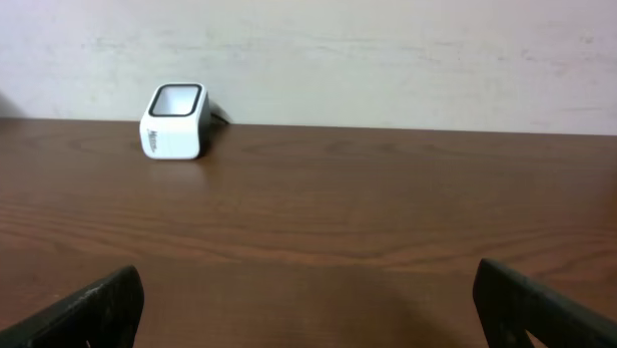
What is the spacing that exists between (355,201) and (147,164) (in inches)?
12.38

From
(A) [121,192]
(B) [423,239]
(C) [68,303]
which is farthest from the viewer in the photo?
(A) [121,192]

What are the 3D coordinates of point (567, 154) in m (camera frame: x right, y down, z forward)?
(0.407, -0.030, 0.514)

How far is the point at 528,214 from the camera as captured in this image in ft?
1.263

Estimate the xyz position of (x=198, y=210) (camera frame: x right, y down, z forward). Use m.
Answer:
(-0.133, 0.044, 0.390)

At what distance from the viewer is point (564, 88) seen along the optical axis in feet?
1.800

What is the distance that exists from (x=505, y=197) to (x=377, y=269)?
21.9cm

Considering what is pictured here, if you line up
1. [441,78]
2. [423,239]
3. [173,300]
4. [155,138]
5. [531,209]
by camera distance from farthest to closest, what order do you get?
[441,78]
[155,138]
[531,209]
[423,239]
[173,300]

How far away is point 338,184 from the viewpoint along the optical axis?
44.1cm

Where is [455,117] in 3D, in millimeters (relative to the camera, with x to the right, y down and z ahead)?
(263, -101, 585)

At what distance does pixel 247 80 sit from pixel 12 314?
0.442 meters

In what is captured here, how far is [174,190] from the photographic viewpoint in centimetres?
42.7

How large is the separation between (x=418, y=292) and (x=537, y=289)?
0.763 ft

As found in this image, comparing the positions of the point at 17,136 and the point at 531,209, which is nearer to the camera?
the point at 531,209

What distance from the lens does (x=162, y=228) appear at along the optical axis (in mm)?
363

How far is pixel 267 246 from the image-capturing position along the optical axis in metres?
0.338

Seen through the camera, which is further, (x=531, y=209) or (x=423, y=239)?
(x=531, y=209)

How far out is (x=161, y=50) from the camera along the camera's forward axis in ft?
1.827

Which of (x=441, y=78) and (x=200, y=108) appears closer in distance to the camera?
(x=200, y=108)

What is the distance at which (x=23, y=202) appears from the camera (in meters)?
0.404

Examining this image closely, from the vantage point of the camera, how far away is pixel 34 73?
1.947ft

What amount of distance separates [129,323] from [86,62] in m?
0.652

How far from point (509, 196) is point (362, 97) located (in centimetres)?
28.0
